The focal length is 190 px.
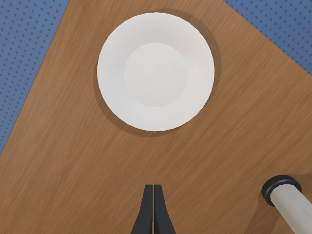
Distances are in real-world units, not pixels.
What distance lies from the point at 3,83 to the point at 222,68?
4.697 ft

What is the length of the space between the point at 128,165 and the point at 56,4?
1097 millimetres

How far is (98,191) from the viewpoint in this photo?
49.1cm

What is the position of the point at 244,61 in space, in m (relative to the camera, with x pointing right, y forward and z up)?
(0.175, 0.374, 0.111)

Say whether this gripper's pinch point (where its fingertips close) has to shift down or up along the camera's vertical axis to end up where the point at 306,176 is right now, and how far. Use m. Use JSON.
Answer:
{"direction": "down", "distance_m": 0.098}

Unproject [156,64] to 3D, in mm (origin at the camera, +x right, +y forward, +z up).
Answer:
(0, 373, 103)

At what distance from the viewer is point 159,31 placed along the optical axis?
34.4 cm

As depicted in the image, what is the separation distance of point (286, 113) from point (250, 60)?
5.87 inches

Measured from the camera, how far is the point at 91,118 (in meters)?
0.418

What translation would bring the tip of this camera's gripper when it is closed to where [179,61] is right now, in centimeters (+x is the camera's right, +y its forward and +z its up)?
(4.7, 25.4, 16.1)

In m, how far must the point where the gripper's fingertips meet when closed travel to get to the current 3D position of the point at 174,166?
0.356

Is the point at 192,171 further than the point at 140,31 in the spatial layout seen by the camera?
Yes

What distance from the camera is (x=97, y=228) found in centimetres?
53.9

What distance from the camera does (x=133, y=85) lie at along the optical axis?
0.388 m

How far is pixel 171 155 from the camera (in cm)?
45.2

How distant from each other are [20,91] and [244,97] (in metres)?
1.393

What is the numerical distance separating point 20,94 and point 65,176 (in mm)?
1084

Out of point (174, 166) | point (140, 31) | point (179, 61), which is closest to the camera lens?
point (140, 31)

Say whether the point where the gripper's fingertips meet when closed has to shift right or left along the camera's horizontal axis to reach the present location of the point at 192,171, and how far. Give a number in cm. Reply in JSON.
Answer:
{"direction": "right", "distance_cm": 9.3}

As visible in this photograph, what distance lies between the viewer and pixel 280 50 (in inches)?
14.43

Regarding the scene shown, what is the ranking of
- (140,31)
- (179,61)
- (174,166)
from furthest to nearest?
(174,166)
(179,61)
(140,31)

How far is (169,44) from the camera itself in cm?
35.9

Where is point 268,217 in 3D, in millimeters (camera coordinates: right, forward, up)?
(311, 523, -279)

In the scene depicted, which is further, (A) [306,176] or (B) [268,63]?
(A) [306,176]

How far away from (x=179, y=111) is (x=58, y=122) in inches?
10.65

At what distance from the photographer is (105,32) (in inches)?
14.01
